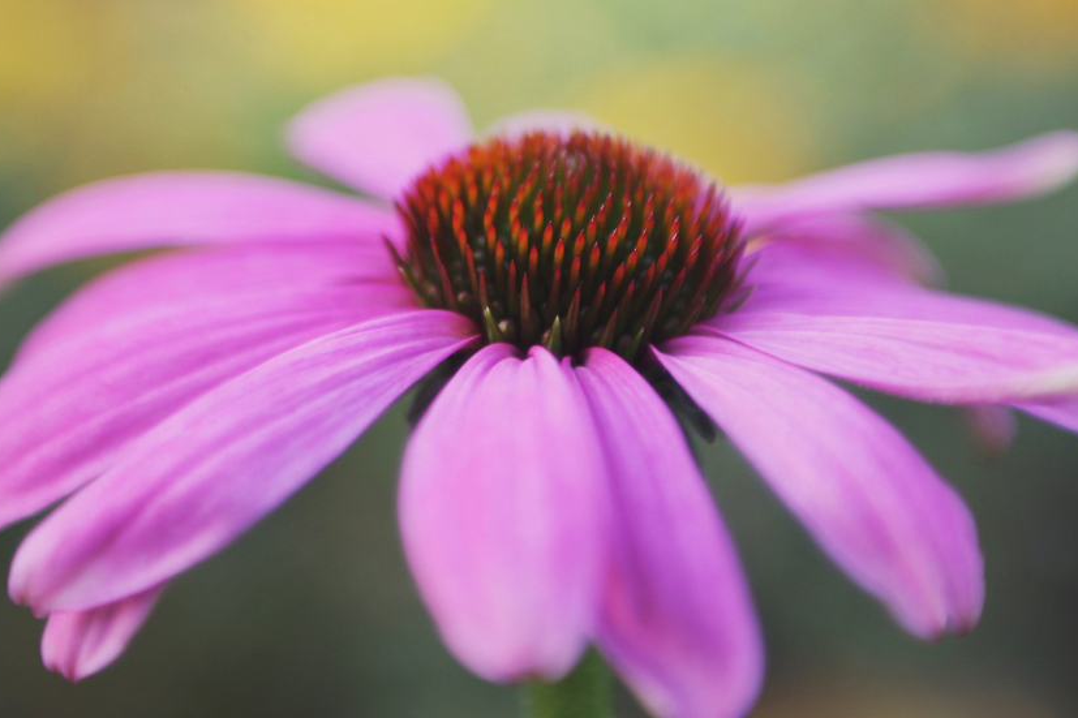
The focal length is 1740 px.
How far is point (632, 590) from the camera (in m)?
0.116
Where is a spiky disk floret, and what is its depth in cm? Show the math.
Position in the image: (570, 241)
Endpoints: (408, 228), (739, 257)
Size in the image = sqrt((739 - 408)^2 + (257 - 228)^2) = 332 px
True size: about 3.0 cm
Distance = focal length * true size / size in the image = 1740 * 3.0 / 332 = 15.7 cm
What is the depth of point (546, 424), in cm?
12.5
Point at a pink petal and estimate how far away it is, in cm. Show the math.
Position in the image: (224, 461)
Endpoints: (13, 598), (451, 313)
Size in the image = sqrt((451 - 13)^2 + (598 - 313)^2) = 523 px
True size: about 3.7 cm
Distance = focal length * true size / size in the image = 1740 * 3.7 / 523 = 12.3 cm
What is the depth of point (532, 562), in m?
0.111
